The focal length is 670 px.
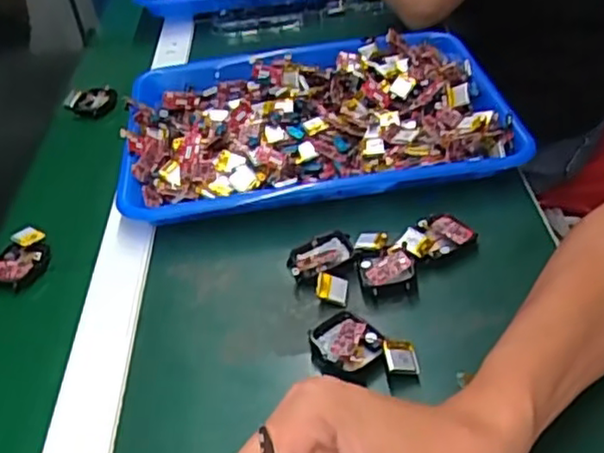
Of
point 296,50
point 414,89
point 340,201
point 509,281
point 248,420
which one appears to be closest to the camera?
point 248,420

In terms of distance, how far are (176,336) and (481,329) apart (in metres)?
0.200

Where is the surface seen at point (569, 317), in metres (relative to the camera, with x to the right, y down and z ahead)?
(0.134, 0.046, 0.338)

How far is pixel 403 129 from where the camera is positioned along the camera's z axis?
0.555 meters

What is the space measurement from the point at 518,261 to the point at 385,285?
0.101m

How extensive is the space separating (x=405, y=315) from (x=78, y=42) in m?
1.818

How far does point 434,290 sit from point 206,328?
0.157 meters

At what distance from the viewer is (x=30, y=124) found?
1.097 m

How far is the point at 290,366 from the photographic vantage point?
41.8 cm

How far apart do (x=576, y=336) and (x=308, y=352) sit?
0.161 m

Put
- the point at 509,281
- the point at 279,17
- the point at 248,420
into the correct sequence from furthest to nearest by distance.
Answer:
the point at 279,17 > the point at 509,281 > the point at 248,420

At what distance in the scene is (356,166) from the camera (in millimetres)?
549

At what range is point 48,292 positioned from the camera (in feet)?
1.626

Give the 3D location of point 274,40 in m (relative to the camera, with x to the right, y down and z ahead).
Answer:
(-0.034, -0.230, 0.831)

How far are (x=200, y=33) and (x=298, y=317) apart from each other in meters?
0.514

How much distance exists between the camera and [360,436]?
0.252 m

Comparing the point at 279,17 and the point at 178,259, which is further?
the point at 279,17

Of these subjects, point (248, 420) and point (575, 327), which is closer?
point (575, 327)

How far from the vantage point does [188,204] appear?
507mm

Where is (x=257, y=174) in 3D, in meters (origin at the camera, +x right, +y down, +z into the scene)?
(-0.035, -0.040, 0.524)

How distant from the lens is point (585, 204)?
104.5cm

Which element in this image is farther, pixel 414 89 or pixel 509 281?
pixel 414 89

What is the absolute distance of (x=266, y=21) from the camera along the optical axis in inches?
31.87
